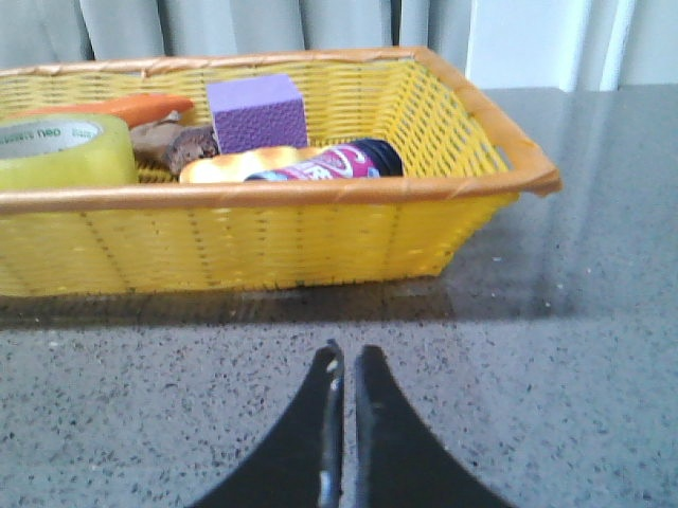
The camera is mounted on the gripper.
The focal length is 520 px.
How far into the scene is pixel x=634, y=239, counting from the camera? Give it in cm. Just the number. 30.1
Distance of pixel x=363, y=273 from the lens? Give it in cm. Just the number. 23.7
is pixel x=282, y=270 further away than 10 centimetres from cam yes
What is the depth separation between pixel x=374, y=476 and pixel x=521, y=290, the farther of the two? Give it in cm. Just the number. 19.2
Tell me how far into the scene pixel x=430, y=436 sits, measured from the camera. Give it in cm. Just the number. 7.9
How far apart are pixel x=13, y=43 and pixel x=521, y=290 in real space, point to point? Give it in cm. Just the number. 59.4
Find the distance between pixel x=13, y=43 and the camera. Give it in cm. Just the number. 56.8
